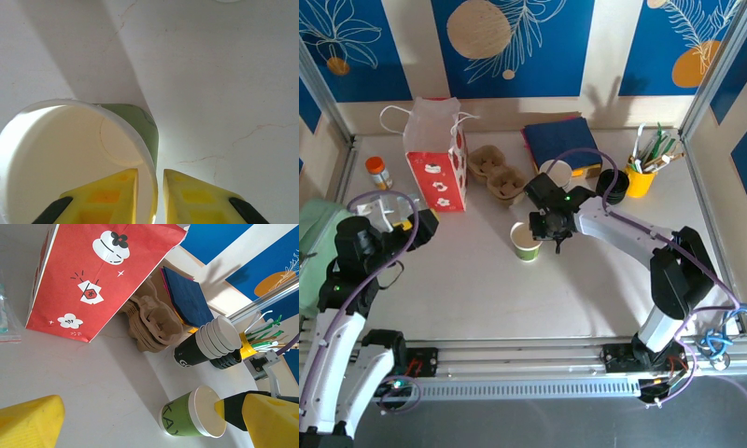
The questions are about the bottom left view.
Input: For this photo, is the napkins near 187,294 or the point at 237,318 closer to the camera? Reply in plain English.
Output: Weighing the napkins near 187,294 against the point at 237,318 for camera distance, the nearer is the napkins near 187,294.
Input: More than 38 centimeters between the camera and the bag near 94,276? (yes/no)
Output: no
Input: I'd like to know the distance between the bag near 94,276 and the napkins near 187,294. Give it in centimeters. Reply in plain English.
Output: The real-world distance between the bag near 94,276 and the napkins near 187,294 is approximately 41.3 centimeters.
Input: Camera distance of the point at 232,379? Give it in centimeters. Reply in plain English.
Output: The point at 232,379 appears at a camera distance of 65.3 centimeters.
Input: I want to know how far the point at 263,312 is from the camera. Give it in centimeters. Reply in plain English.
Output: The range from the camera to the point at 263,312 is 87.3 centimeters.
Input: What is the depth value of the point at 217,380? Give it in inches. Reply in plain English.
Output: The distance between the lens and the point at 217,380 is 23.2 inches.
